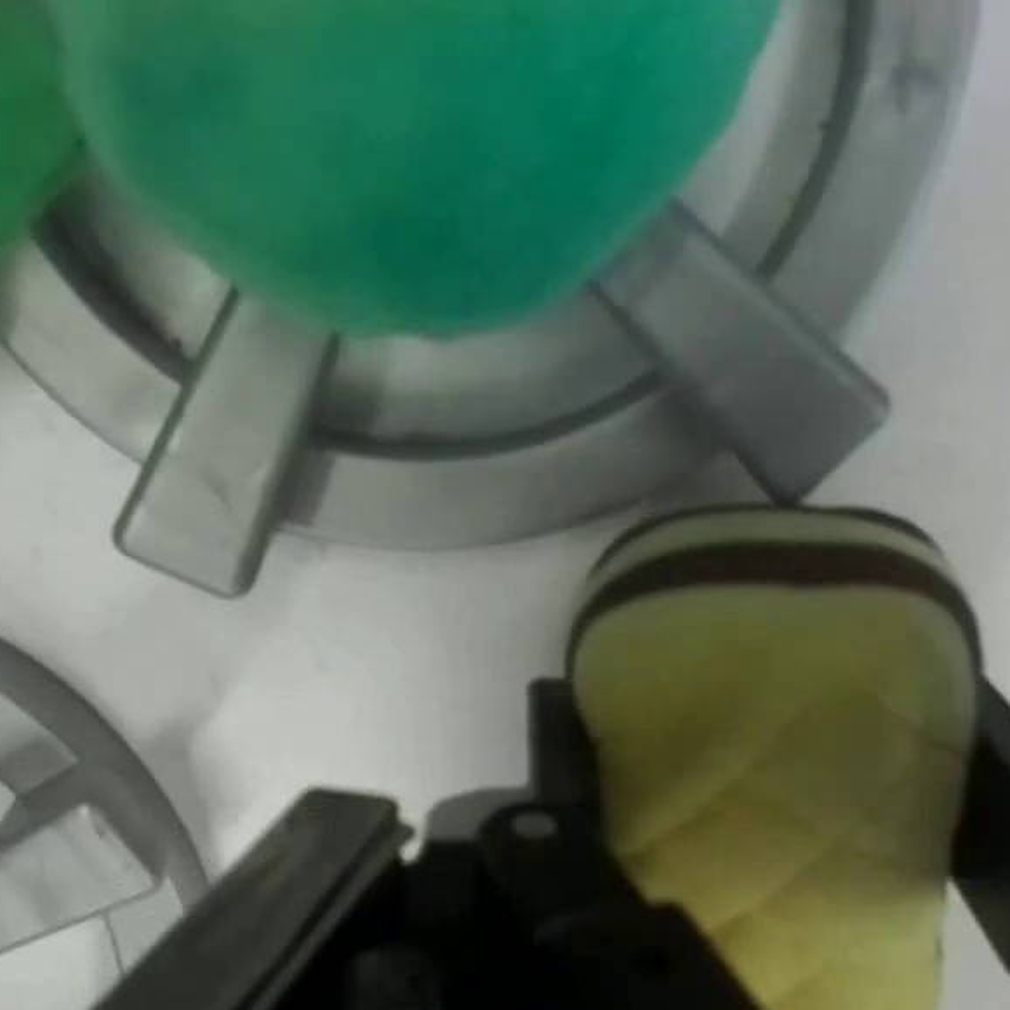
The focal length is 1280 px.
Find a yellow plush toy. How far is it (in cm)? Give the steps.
Position in the image: (786, 817)
Endpoints: (593, 746), (965, 787)
Size in pixels = sqrt((965 - 593)**2 + (787 - 746)**2) = 374 px
Real size ~ 4.3 cm
Depth = focal length * real size / size in pixels = 1280 * 4.3 / 374 = 14.7 cm
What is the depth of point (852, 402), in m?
0.15
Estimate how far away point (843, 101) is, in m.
0.15
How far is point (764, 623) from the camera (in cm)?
14.1
